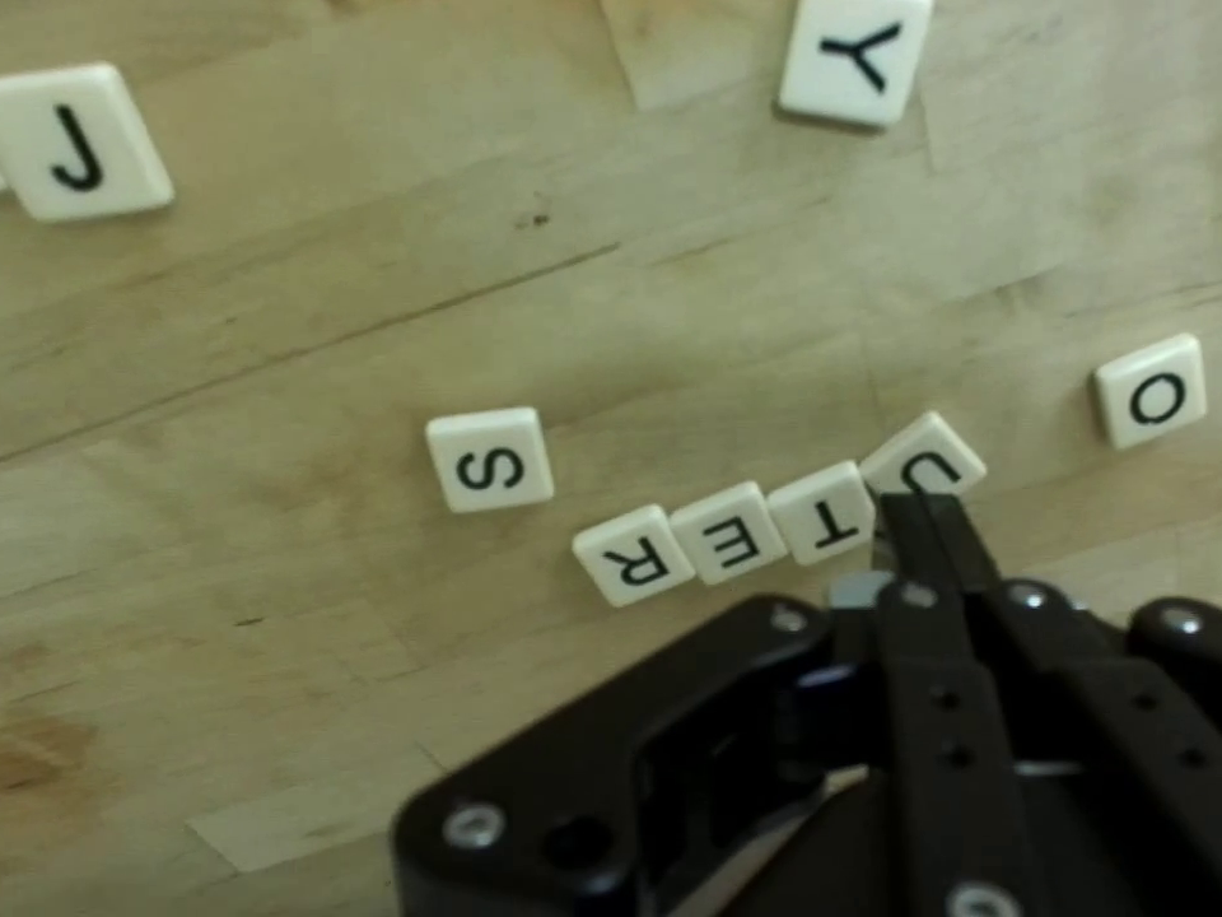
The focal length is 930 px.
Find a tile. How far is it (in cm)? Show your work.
Position in the image: (55, 116)
Edges: (57, 70), (78, 218)
Size in pixels = √((78 - 57)² + (218 - 70)²) = 149 px
Actual size ≈ 1.9 cm
Distance from the camera = focal length × actual size / size in pixels = 930 × 1.9 / 149 = 11.9 cm
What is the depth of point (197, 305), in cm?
14.5
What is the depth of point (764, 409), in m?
0.170
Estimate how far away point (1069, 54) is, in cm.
14.1
